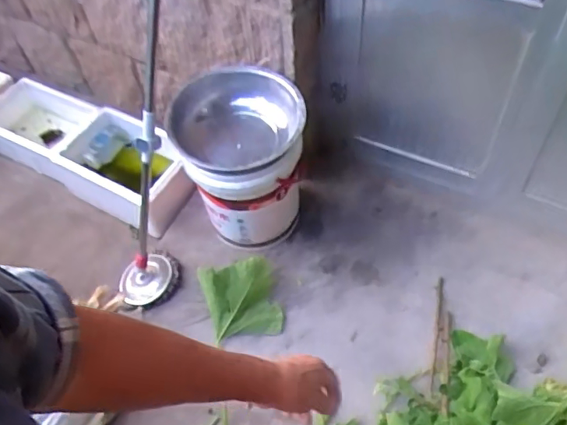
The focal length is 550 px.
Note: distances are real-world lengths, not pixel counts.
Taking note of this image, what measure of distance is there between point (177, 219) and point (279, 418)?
2.392 ft

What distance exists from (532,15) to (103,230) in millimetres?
1552

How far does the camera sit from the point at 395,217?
1681mm

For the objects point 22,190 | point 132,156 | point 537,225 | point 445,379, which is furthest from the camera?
point 22,190

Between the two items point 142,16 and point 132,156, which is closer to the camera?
point 142,16

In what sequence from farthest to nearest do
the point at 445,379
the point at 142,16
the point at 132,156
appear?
the point at 132,156 → the point at 142,16 → the point at 445,379

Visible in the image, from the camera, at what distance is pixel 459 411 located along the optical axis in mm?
1203

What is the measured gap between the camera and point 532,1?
1.071 metres

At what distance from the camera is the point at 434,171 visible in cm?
160.5

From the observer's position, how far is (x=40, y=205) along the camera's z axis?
2165mm

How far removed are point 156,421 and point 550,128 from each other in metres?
1.255

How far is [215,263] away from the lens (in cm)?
165.3

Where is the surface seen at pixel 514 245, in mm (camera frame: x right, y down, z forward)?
(648, 93, 1532)

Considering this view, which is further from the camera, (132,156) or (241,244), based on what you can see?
(132,156)

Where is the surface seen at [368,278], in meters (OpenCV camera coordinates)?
(0.247, 0.193, 1.598)

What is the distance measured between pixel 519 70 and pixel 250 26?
670 millimetres

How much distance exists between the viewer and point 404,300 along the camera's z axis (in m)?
1.533

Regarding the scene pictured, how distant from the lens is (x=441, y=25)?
4.222 ft

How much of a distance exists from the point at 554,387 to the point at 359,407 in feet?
1.535

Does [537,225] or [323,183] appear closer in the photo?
[537,225]

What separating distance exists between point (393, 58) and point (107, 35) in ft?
3.295

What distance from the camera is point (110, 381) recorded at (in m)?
0.495

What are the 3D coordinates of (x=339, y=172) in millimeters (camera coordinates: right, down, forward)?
(176, -127, 1729)
